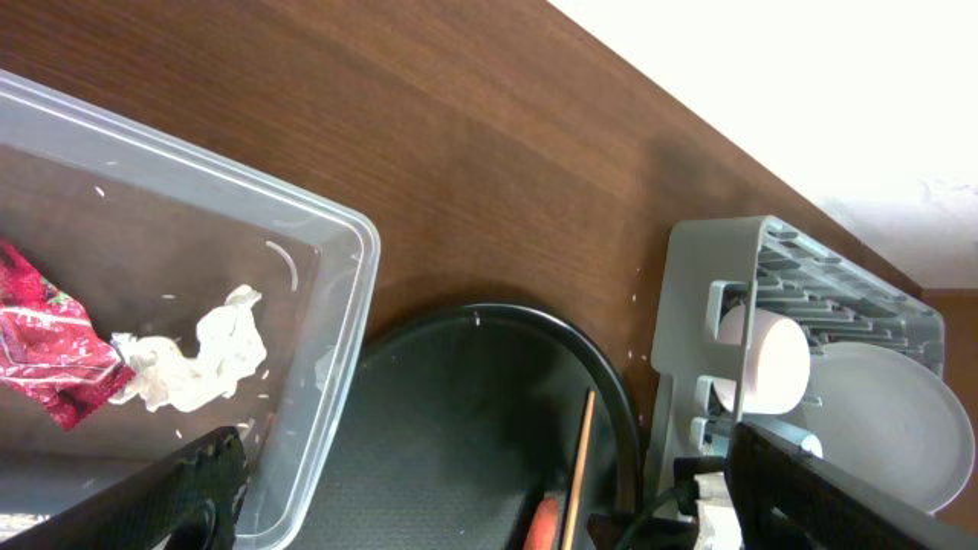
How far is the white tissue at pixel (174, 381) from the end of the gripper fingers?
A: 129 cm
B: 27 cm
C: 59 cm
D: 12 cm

B

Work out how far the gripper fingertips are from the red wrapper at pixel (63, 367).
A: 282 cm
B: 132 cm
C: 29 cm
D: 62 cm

C

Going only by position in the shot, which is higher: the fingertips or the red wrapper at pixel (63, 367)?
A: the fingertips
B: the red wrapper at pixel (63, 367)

B

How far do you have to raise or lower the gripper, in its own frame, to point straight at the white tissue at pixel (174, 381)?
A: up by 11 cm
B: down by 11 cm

B

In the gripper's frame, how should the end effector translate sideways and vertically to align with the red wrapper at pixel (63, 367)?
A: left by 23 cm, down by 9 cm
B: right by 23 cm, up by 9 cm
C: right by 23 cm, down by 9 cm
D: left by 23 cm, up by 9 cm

A

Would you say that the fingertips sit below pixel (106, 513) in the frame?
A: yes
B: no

B

